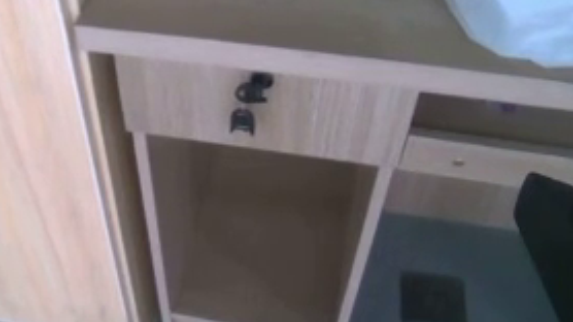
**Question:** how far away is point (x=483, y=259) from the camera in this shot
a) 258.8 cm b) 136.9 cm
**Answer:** b) 136.9 cm

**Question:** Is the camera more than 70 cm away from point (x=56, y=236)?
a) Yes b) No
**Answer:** a) Yes

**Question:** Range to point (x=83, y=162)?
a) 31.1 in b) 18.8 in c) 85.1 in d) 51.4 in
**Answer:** a) 31.1 in

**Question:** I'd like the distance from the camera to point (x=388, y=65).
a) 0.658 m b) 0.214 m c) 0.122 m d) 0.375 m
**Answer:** a) 0.658 m

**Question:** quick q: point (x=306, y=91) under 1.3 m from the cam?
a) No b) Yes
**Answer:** b) Yes

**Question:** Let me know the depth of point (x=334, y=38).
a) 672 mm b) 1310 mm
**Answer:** a) 672 mm

